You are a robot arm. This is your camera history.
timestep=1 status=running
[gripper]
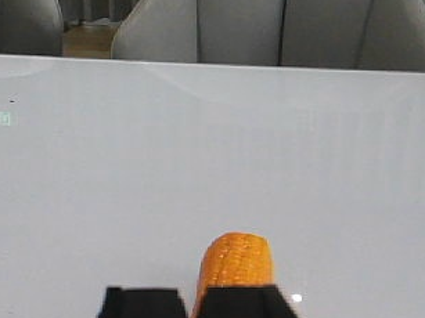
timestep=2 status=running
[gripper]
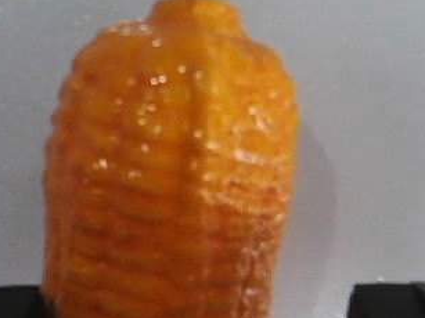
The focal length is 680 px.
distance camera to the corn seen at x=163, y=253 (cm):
11
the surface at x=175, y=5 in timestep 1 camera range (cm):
102
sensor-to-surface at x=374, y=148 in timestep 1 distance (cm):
66
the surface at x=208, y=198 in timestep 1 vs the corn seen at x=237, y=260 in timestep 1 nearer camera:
corn seen at x=237, y=260 in timestep 1
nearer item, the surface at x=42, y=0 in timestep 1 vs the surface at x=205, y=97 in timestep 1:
surface at x=205, y=97 in timestep 1
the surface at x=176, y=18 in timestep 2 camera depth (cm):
12
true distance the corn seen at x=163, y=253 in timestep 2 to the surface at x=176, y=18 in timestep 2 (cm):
4
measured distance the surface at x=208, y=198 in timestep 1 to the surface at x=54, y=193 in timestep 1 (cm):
13
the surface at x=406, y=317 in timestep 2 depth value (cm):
10
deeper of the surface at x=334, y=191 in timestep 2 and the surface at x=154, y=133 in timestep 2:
surface at x=334, y=191 in timestep 2
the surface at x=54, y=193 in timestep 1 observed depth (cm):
56
